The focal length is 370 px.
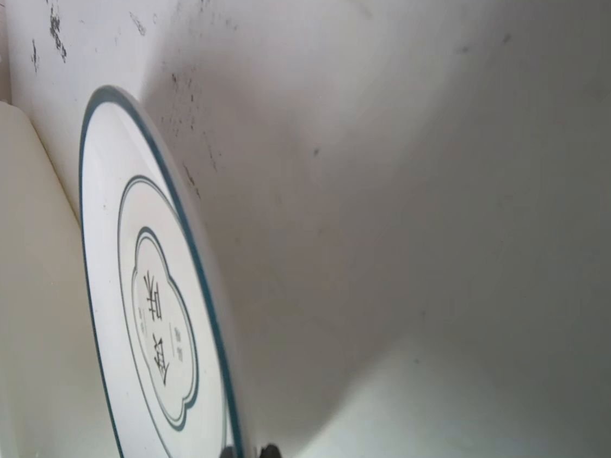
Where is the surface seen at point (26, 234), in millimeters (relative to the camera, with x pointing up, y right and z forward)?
(-3, -210, 248)

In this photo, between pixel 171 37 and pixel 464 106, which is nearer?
pixel 464 106

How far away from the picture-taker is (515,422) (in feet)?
0.285

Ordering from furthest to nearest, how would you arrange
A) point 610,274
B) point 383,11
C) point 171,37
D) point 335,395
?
1. point 171,37
2. point 335,395
3. point 383,11
4. point 610,274

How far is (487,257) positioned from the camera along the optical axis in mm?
86

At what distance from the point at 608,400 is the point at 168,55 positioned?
0.602 ft

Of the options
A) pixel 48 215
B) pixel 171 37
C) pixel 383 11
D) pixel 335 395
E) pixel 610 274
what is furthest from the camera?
pixel 48 215

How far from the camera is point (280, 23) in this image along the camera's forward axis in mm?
118

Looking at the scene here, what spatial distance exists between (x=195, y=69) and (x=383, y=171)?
0.098m

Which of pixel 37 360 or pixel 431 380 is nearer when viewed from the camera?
pixel 431 380

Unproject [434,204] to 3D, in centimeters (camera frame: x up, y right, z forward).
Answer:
(0.5, 2.9, 9.3)

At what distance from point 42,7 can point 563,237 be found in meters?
0.401

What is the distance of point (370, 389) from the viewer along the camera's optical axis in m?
0.112

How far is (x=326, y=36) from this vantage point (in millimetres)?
108

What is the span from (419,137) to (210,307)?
0.201ft

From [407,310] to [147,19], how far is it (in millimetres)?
174

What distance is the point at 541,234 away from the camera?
79 mm

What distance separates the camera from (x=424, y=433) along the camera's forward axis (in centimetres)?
10.2

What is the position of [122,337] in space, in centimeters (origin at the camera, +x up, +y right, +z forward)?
(-5.4, -9.8, 18.0)

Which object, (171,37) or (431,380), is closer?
(431,380)

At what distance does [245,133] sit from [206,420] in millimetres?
100

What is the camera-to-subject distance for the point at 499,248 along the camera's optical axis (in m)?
0.085

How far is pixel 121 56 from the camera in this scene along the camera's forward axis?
0.666 feet
